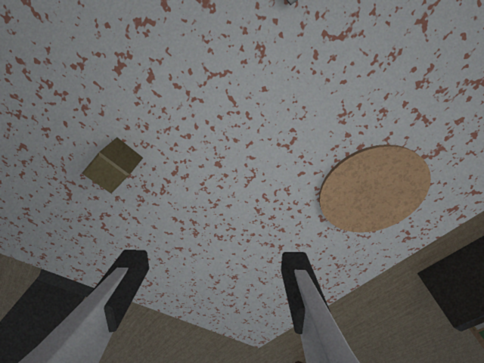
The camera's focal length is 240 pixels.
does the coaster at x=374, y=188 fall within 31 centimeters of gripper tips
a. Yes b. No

a

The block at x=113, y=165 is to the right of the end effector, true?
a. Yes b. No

b

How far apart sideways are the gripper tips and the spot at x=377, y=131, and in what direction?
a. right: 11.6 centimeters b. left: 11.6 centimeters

a

